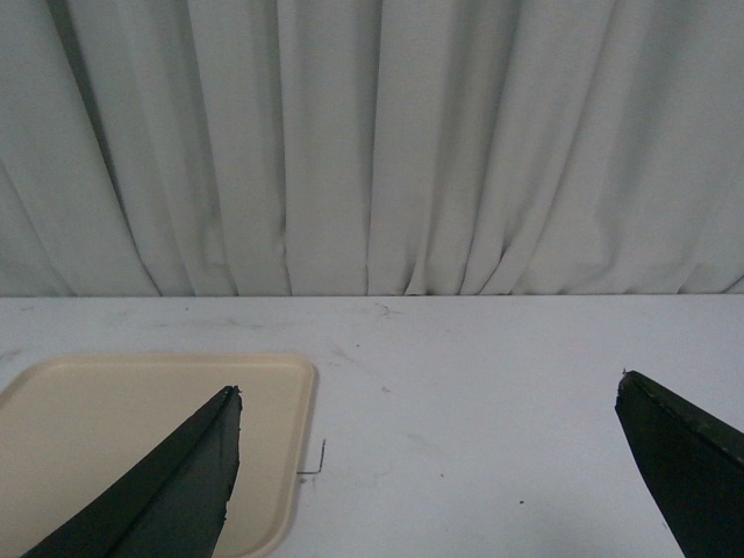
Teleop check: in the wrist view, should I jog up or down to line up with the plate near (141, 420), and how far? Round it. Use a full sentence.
To bring the jaws onto the plate near (141, 420) vertically in the wrist view, the gripper should travel 26 cm down.
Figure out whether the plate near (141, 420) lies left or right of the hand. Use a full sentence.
To grasp the plate near (141, 420), the jaws have to slide left.
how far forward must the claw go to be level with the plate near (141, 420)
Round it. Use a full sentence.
In the gripper's forward direction, the gap from the tips to the plate near (141, 420) measures 23 cm.
